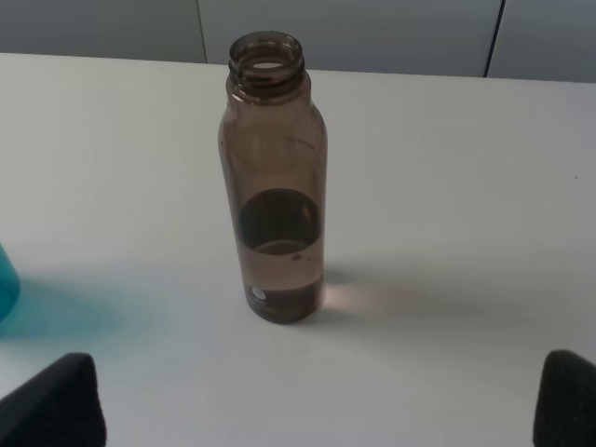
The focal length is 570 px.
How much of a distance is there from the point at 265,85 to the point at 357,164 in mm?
278

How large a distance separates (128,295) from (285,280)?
0.14 metres

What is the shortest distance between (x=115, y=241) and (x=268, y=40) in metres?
0.26

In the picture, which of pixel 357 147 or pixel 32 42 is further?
pixel 32 42

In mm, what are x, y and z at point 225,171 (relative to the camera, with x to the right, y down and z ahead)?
(-45, -32, 344)

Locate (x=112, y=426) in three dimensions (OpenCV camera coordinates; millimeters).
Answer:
(-128, 138, 391)

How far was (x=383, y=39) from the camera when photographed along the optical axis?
772 millimetres

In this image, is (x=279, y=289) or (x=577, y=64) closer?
(x=279, y=289)

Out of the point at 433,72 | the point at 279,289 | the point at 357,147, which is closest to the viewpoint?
the point at 279,289

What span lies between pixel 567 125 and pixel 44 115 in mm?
557

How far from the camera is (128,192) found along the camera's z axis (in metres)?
0.54

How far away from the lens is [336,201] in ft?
1.74

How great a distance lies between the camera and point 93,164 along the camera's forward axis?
565 mm

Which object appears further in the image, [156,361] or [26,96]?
[26,96]

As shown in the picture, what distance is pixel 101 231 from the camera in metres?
0.51

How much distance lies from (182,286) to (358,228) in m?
0.16

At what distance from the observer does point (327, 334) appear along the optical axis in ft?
1.43

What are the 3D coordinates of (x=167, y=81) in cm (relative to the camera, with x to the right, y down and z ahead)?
(-15.3, -16.5, 65.8)

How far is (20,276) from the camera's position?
0.48m

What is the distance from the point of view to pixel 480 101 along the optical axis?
629 mm

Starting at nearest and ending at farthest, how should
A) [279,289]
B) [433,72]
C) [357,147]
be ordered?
[279,289]
[357,147]
[433,72]

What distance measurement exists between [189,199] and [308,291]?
6.69 inches

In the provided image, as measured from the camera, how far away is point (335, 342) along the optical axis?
1.419ft
